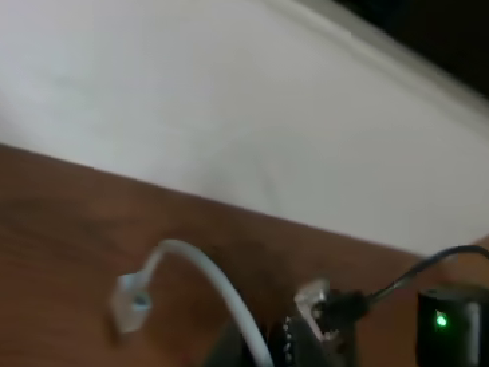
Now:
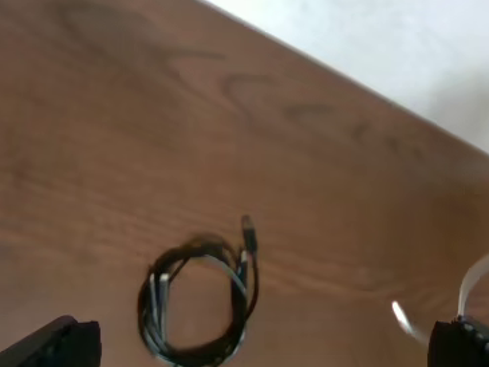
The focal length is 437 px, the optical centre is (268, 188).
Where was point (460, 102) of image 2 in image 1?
[368, 214]
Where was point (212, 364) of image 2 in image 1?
out of view
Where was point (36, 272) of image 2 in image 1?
out of view
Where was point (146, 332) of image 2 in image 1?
out of view
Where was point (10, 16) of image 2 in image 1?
out of view
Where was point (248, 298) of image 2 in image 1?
out of view
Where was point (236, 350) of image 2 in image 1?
out of view
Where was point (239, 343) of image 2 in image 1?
out of view
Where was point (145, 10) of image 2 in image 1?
[79, 195]
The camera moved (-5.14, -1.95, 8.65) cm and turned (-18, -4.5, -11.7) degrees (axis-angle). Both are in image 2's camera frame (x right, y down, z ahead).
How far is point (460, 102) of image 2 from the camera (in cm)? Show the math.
Match in image 1: (368, 214)
Lens distortion: small
With the camera's turn undone = (368, 214) rotated by (18, 4.5, 11.7) degrees = (414, 99)
Shift in x = 414 - 460 = -46 px
Pixels from centre = 414 - 268 = 146 px
Depth = (focal length × move right - pixels from centre × move ahead) / shift = (437 × (-5.14) - 146 × 8.65) / (-46) = (-2246.18 - 1262.9) / (-46) = -3509.08 / (-46) = 76.3 cm
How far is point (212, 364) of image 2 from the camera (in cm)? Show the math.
Match in image 1: out of view, so can't triangulate
Depth by eye ≈ 47.7 cm
